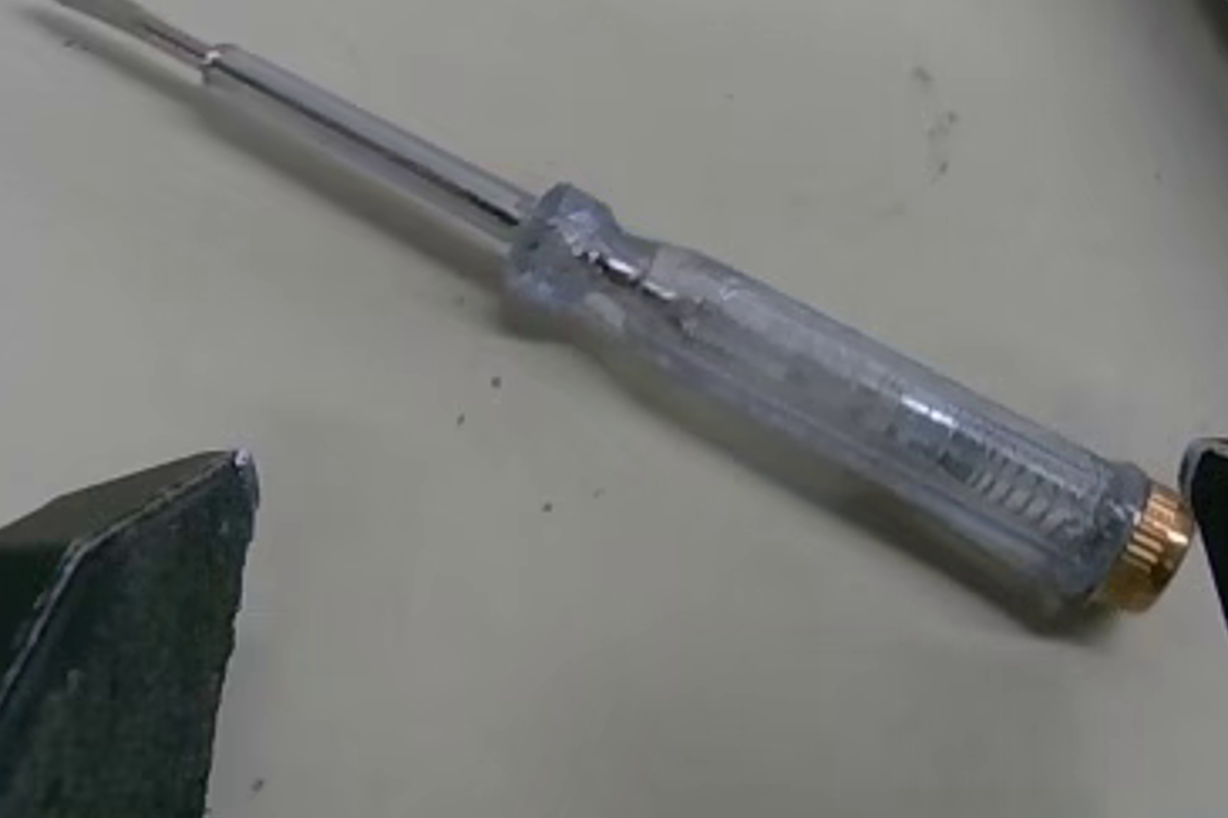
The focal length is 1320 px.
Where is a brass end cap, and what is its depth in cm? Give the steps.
Pixel: (1162, 533)
Edge pixels: (1125, 610), (1179, 498)
Apparent span = √((1179 − 1125)² + (610 − 498)²) = 124 px
Actual span ≈ 1.2 cm
Depth = focal length × actual span / apparent span = 1320 × 1.2 / 124 = 12.8 cm
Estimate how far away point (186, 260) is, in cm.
13.2
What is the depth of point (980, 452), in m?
0.128
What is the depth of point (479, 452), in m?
0.126
